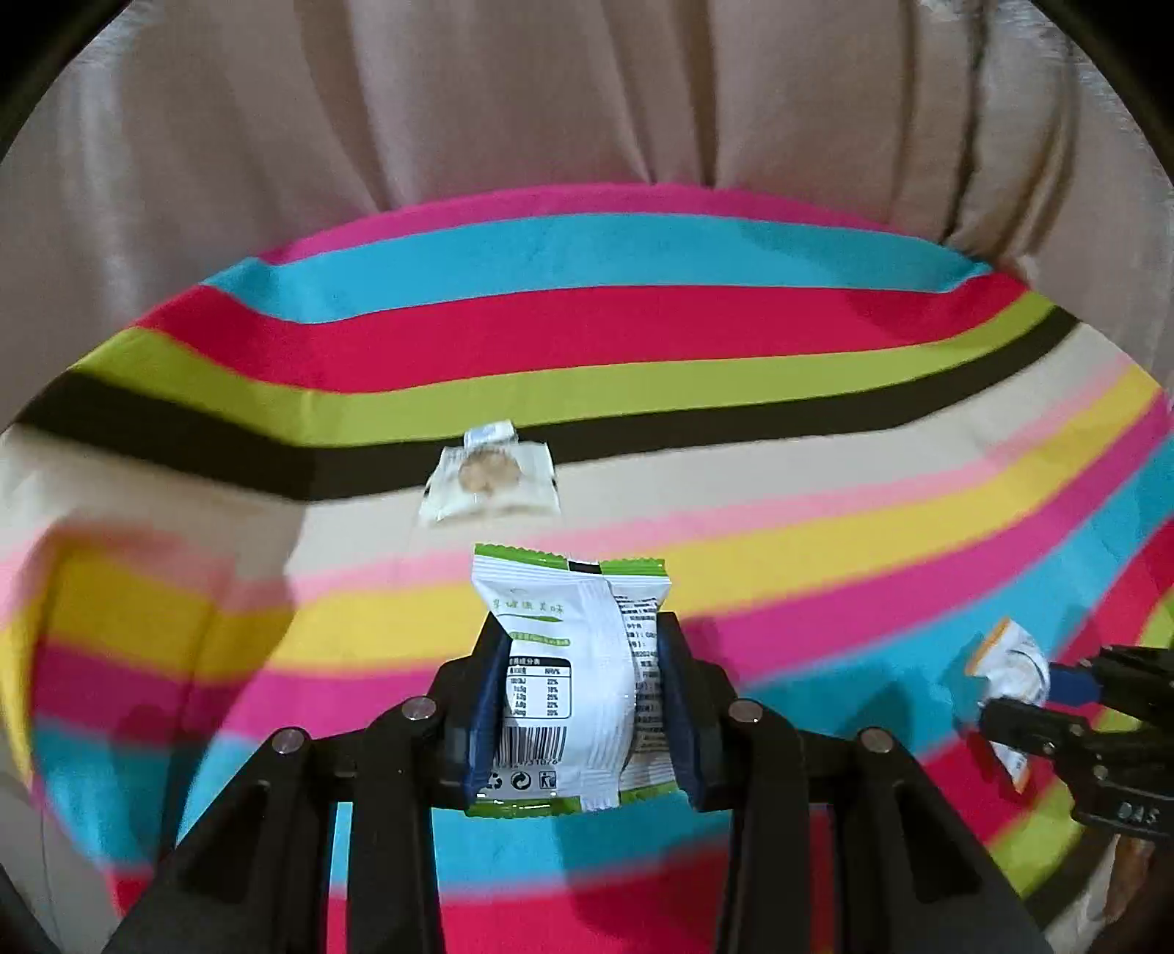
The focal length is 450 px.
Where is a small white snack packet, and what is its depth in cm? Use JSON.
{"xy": [499, 472], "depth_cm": 28.6}
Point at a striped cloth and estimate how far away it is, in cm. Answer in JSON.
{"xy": [870, 452], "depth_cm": 29.3}
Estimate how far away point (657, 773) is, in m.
0.10
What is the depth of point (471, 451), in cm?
29.3
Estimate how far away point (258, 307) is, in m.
0.26
